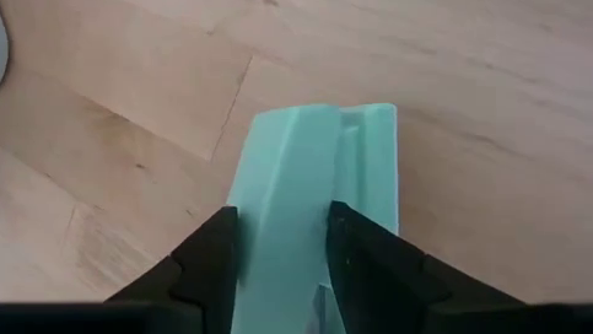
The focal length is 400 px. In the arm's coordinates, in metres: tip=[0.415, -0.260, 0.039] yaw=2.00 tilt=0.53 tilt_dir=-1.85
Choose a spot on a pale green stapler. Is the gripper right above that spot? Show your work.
Pale green stapler: pixel (321, 194)
Spot straight below the gripper: (281, 219)
Gap right in the image ≈ 0.011 m
Gap up in the image ≈ 0.006 m
Image right, in the arm's axes = (cos(yaw), sin(yaw)) = (cos(2.00), sin(2.00)) = (-0.416, 0.909)
Image up, in the arm's axes = (-sin(yaw), cos(yaw)) = (-0.909, -0.416)
Move = gap right × image right + gap up × image up = 0.011 × (-0.416, 0.909) + 0.006 × (-0.909, -0.416) = (-0.010, 0.008) m
Goal = tip + move = (0.415, -0.260) + (-0.010, 0.008) = (0.405, -0.252) m
Length of the move = √((-0.010)² + 0.008²) = 0.013 m
Lined up (within 0.02 m)? 0.013 < 0.02, so yes
